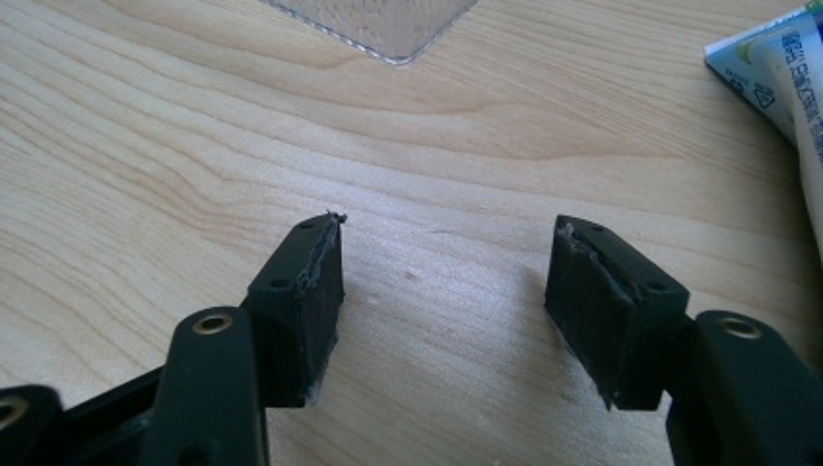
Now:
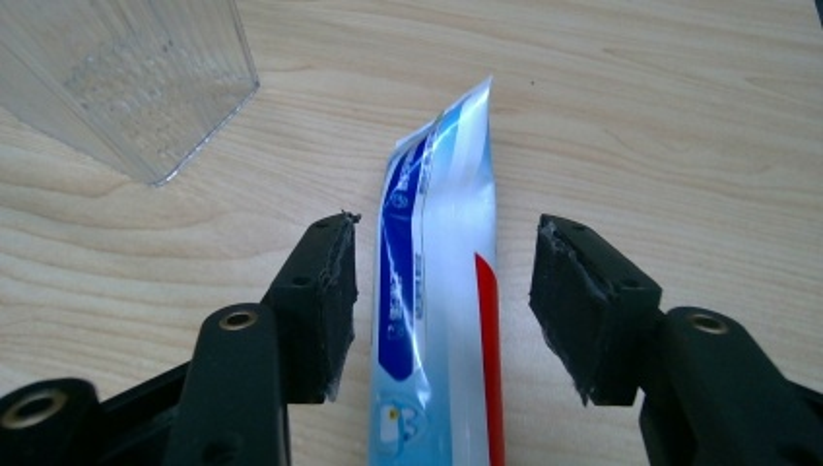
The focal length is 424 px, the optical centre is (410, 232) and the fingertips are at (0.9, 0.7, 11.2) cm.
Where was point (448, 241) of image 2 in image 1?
out of view
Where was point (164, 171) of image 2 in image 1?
[406, 49]
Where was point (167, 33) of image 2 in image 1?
out of view
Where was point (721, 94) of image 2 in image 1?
out of view
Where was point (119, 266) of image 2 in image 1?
[367, 151]
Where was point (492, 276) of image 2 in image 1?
out of view
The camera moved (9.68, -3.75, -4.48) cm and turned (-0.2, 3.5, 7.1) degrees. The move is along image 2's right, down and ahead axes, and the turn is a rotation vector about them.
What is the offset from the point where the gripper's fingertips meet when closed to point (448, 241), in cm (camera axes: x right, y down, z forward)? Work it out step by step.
Same point in image 1: out of view, so can't triangulate
Depth by eye: about 14.5 cm
Right of the camera = (x - centre x) * depth / focal length = (448 - 410) * 14.5 / 424 = 1.3 cm
Down from the camera = (y - centre y) * depth / focal length = (241 - 232) * 14.5 / 424 = 0.3 cm
From the fingertips = (right, down, depth) - fingertips = (1.3, 0.3, 14.5) - (0.9, 0.7, 11.2) = (0.4, -0.4, 3.3) cm
If I closed now, would that point be between the fingertips? no
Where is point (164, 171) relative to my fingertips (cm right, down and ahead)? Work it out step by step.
Same point in image 1: (406, 49)
Lens distortion: small
With the camera's turn undone = (406, 49) rotated by (0.2, -3.5, -7.1) degrees = (357, 50)
Disparity in x = 357 - 164 = 193 px
Pixels from centre = 357 - 410 = -53 px
Depth = (focal length * move right - pixels from centre * move ahead) / disparity = (424 * 9.68 - (-53) * (-4.48)) / 193 = (4104.32 - 237.44) / 193 = 3866.88 / 193 = 20.0 cm
Right of the camera: about -11.8 cm
Down from the camera: about -2.9 cm
From the fingertips = (right, down, depth) - fingertips = (-11.8, -2.9, 20.0) - (0.9, 0.7, 11.2) = (-12.7, -3.6, 8.8) cm
If I closed now, would that point be between the fingertips? no
